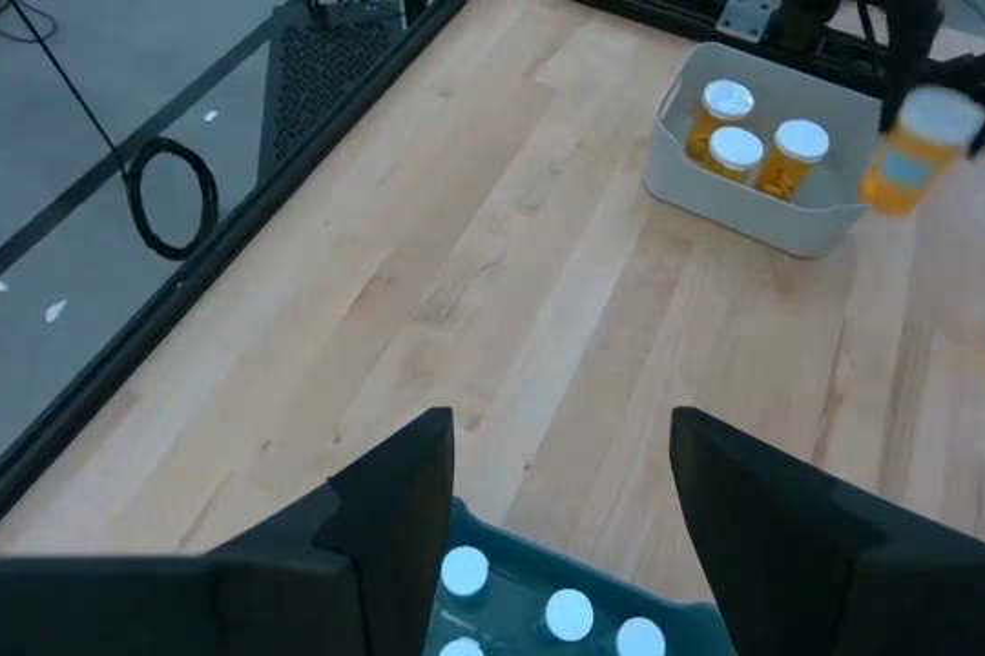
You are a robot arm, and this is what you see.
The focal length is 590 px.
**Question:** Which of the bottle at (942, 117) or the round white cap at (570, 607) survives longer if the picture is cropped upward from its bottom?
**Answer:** the bottle

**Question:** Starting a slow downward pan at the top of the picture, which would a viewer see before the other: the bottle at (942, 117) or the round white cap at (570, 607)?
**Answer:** the bottle

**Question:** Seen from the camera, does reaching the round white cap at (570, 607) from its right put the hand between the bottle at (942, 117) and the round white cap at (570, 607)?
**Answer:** yes

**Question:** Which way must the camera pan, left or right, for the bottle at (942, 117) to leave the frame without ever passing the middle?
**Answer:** left

